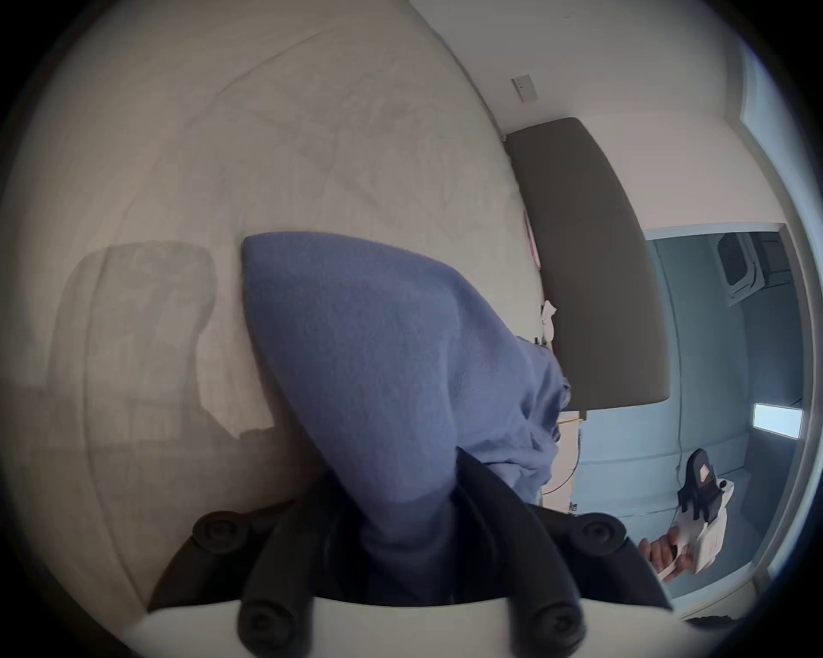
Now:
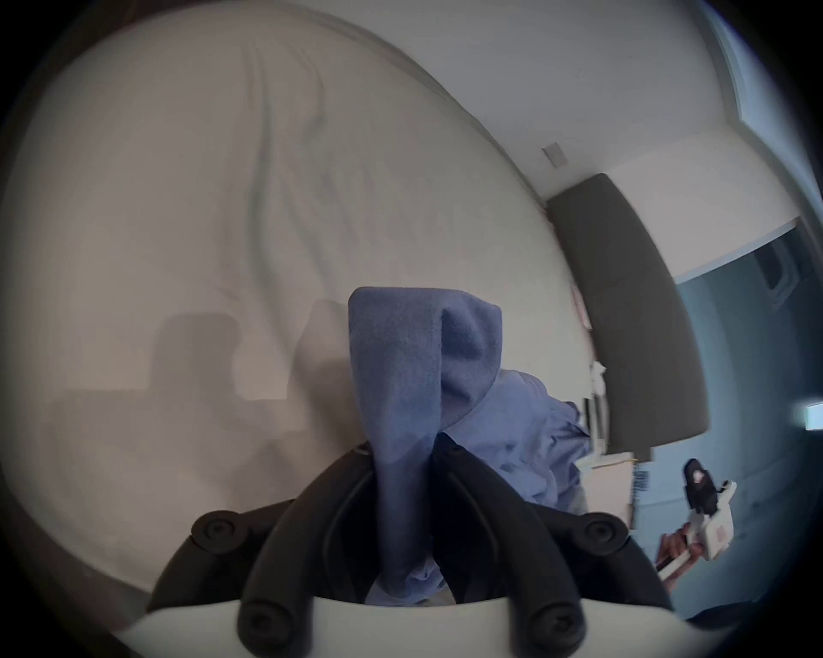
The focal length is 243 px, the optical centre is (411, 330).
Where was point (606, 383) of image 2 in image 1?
[555, 326]
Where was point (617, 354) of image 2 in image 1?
[567, 298]
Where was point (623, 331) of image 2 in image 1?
[578, 276]
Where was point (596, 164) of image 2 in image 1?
[568, 108]
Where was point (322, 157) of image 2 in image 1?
out of view
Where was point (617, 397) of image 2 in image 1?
[564, 343]
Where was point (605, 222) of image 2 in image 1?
[569, 163]
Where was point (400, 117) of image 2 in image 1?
out of view
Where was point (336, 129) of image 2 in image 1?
out of view
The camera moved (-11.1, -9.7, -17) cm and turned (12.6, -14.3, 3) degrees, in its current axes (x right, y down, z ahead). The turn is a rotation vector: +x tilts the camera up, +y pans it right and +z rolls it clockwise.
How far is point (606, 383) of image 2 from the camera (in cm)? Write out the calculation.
In image 1: (555, 326)
Lens distortion: too large to triangulate
Depth by eye ≈ 82.7 cm
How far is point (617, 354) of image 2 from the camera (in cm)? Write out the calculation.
In image 1: (567, 298)
Lens distortion: too large to triangulate
Depth by eye ≈ 81.9 cm
